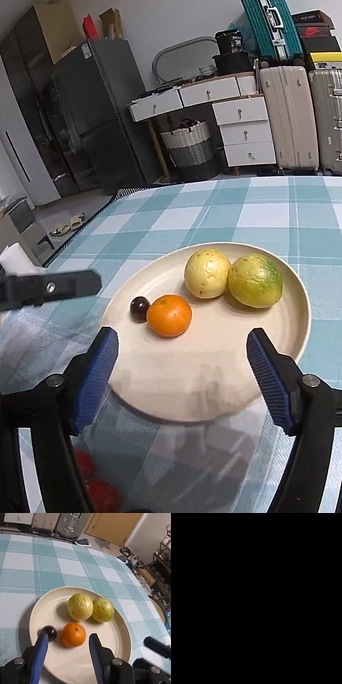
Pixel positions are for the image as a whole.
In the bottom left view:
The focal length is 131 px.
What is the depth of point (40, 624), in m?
0.264
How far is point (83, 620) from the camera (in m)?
0.293
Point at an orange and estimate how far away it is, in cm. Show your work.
Position in the image: (73, 634)
Edges: (60, 636), (85, 633)
Size in the image = sqrt((85 - 60)**2 + (636 - 633)**2) = 25 px
True size ~ 5.0 cm
Distance from the camera = focal length * true size / size in the image = 131 * 5.0 / 25 = 26.2 cm
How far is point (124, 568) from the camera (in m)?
0.652
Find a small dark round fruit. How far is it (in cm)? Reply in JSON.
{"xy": [51, 632], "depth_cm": 24.1}
